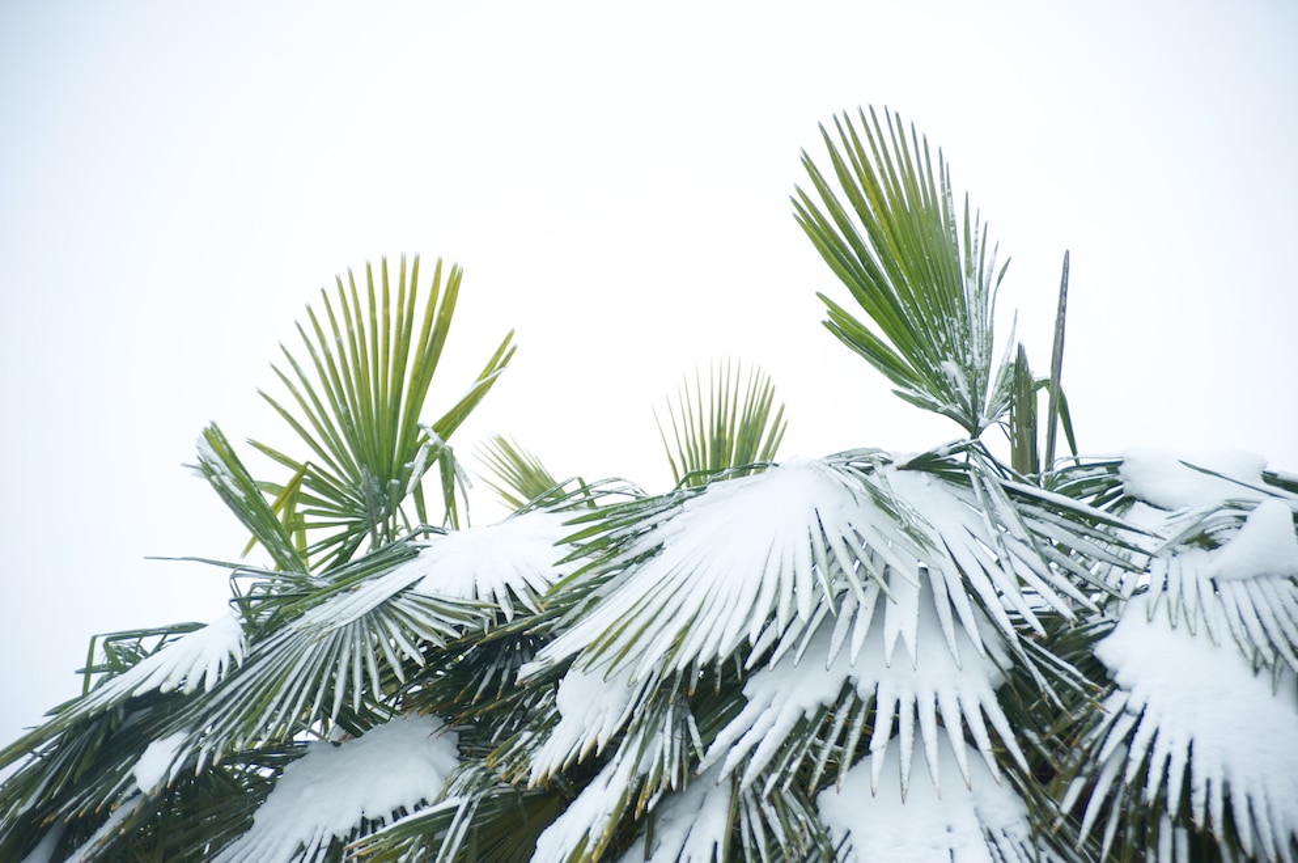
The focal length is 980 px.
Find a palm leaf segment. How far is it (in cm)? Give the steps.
Pixel: (908, 271)
Edge pixels: (843, 119), (979, 431)
Span in the image = sqrt((979 - 843)^2 + (431 - 119)^2) = 340 px
Actual span ≈ 50.0 cm
Distance = focal length * actual span / span in the image = 980 * 50.0 / 340 = 144.1 cm
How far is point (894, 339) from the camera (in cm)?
147.8
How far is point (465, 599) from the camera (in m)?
1.506
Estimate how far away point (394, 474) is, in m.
2.021
